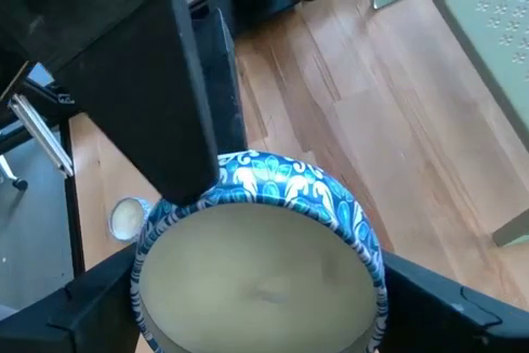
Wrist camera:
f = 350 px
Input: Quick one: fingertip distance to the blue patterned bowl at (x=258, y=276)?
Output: Approximately 1.6 cm.
